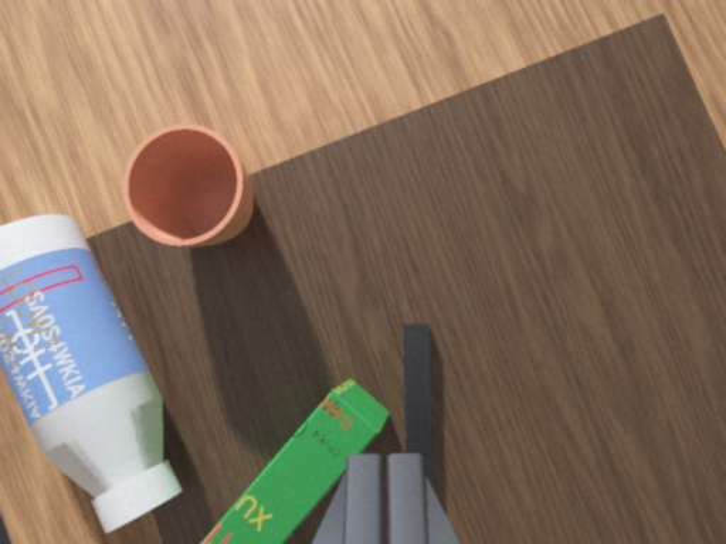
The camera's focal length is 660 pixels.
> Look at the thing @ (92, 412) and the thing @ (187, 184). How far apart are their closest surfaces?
~2.9 cm
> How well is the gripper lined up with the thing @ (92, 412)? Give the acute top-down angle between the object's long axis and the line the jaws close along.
~62°
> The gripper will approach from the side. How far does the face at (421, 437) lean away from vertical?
~90°
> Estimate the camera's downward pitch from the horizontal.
~82°
